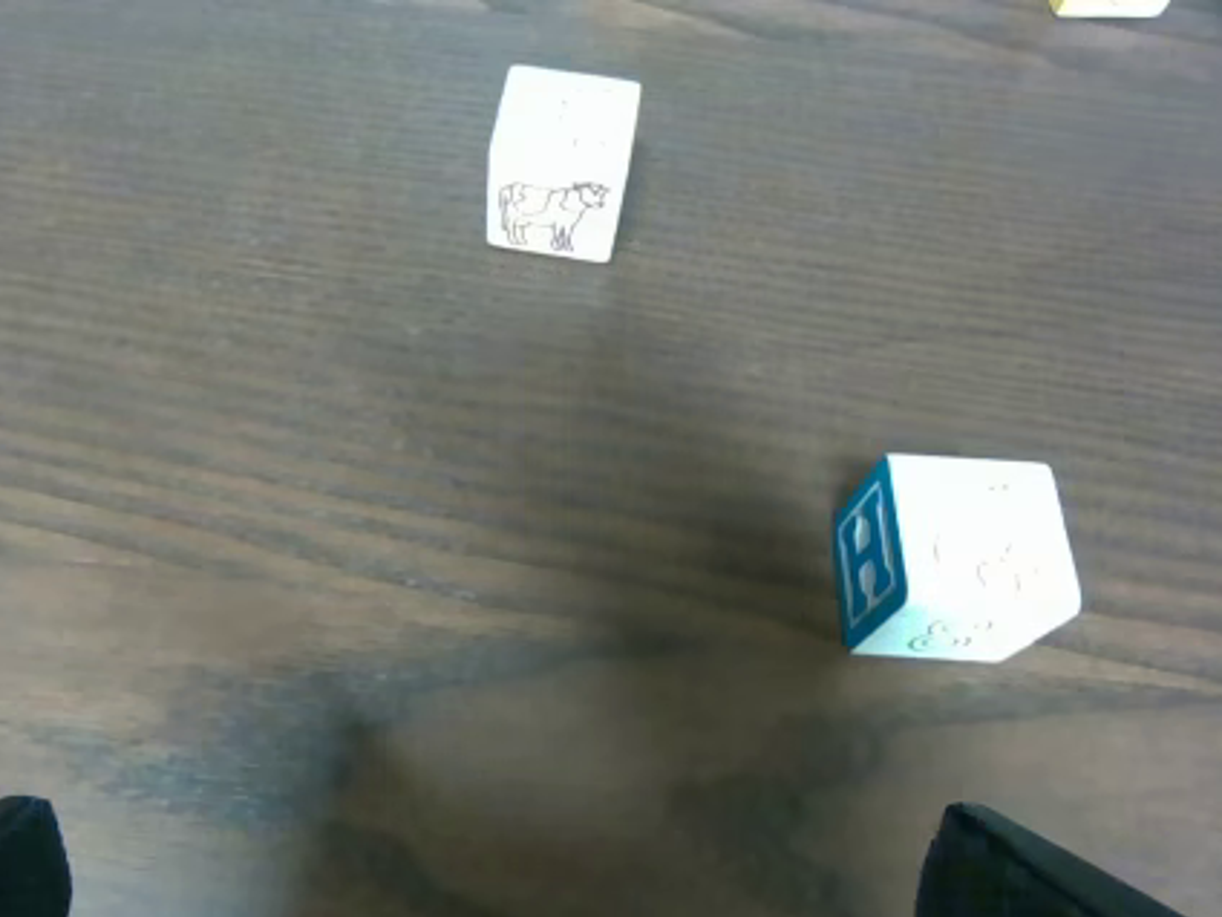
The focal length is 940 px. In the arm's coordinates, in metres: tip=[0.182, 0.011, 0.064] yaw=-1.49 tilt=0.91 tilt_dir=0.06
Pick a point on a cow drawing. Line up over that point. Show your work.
Cow drawing: at (531, 206)
Going straight down, the gripper lands at: (466, 908)
Offset right in the image ≈ 0.013 m
Offset up in the image ≈ 0.147 m
Image right, in the arm's axes = (cos(yaw), sin(yaw)) = (cos(-1.49), sin(-1.49)) = (0.081, -0.997)
Image up, in the arm's axes = (-sin(yaw), cos(yaw)) = (0.997, 0.081)
Move = offset right · image right + offset up · image up = 0.013 · (0.081, -0.997) + 0.147 · (0.997, 0.081) = (0.148, -0.001) m
New position = tip + move = (0.182, 0.011) + (0.148, -0.001) = (0.330, 0.010) m
Distance to move = √(0.148² + (-0.001)²) = 0.148 m
Lined up already (within 0.02 m)? 0.148 ≥ 0.02, so no
